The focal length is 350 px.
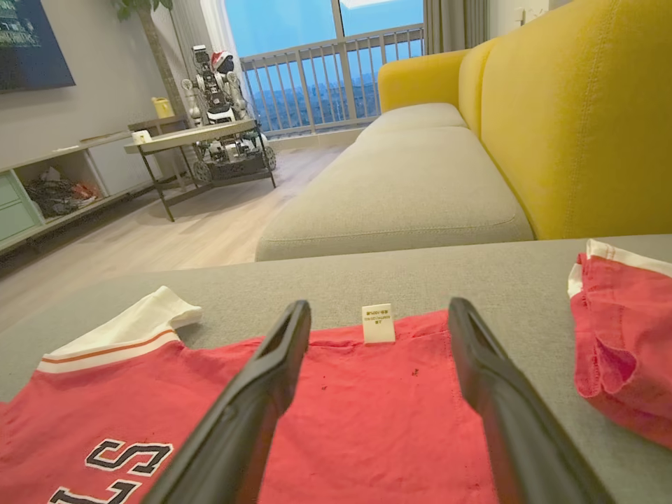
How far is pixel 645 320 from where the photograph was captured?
17.9 centimetres

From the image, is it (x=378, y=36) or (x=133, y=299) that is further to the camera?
(x=378, y=36)

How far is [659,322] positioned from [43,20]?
312.3cm

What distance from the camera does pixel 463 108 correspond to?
1.729 meters

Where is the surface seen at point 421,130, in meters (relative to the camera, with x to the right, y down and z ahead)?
(0.320, -0.452, 1.248)

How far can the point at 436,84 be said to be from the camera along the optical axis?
209.4cm

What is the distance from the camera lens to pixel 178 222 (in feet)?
6.405

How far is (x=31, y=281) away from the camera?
65.05 inches

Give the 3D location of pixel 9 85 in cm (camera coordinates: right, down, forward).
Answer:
(-179.8, -92.1, 198.2)

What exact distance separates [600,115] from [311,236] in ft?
1.639

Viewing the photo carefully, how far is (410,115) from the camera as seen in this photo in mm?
1787

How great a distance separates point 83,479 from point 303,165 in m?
2.493

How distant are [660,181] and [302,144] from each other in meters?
3.062

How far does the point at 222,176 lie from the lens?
8.325 ft

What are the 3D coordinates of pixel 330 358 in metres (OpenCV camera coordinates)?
(-0.004, 0.087, 0.281)

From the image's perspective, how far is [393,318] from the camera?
298 mm

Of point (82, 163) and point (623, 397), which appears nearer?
point (623, 397)

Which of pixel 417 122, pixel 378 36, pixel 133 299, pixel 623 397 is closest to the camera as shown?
pixel 623 397

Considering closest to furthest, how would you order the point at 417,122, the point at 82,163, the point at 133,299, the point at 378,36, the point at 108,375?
the point at 108,375 → the point at 133,299 → the point at 417,122 → the point at 82,163 → the point at 378,36

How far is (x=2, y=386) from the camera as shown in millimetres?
374

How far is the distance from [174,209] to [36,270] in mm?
721

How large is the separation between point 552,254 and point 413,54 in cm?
301.2

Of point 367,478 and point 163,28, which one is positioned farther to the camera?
point 163,28
